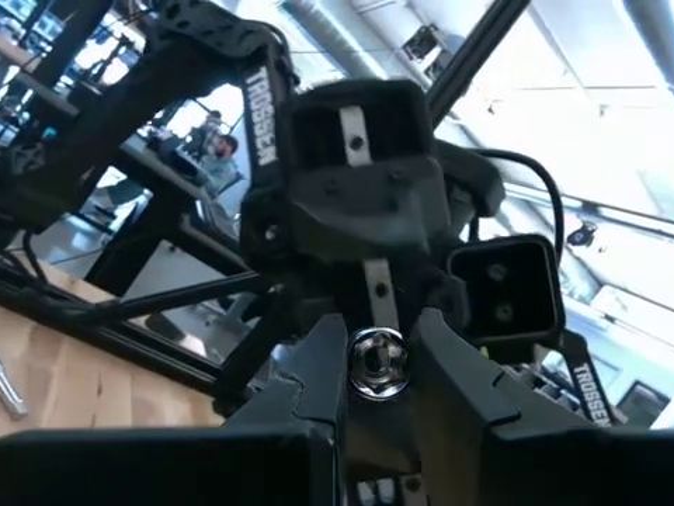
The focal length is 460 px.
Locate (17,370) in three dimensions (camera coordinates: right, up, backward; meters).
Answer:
(-0.315, -0.116, -0.442)

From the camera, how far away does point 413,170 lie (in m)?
0.18

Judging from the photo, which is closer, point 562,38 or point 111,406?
point 111,406

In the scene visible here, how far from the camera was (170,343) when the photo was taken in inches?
26.96

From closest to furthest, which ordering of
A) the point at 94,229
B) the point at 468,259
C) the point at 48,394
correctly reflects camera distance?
the point at 468,259 < the point at 48,394 < the point at 94,229

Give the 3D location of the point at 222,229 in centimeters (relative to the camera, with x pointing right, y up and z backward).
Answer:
(-30.1, 6.1, -119.7)

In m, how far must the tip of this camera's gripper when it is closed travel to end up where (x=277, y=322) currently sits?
0.57

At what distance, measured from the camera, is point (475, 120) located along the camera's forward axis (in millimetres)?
4289

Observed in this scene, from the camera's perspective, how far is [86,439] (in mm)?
35

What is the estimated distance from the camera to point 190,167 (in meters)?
1.17

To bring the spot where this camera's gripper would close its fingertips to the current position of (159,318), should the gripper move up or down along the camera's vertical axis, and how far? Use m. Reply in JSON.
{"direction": "down", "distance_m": 0.084}

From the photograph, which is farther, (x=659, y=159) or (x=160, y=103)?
(x=659, y=159)

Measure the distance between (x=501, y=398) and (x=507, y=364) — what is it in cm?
15.3

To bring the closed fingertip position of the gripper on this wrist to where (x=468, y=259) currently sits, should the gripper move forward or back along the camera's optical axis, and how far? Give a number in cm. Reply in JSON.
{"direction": "forward", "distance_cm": 10.1}

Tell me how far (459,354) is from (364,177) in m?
0.11

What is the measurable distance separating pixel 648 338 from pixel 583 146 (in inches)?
83.95

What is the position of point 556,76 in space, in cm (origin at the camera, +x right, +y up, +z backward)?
(157.8, 126.6, -326.5)

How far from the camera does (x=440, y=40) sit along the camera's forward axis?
12.963 ft

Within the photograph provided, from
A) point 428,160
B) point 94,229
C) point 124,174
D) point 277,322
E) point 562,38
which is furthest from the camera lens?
point 94,229

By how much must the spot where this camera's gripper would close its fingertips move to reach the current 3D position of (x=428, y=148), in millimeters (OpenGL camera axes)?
(28, 63, -75)

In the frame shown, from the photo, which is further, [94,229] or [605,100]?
[94,229]

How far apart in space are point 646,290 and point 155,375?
529.9 cm

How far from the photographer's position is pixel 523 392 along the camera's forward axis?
6.8 cm

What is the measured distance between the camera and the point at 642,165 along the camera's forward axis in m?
3.37

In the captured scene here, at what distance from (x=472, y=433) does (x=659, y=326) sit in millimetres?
5426

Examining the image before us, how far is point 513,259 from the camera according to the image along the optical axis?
206 mm

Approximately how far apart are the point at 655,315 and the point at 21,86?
5.34 metres
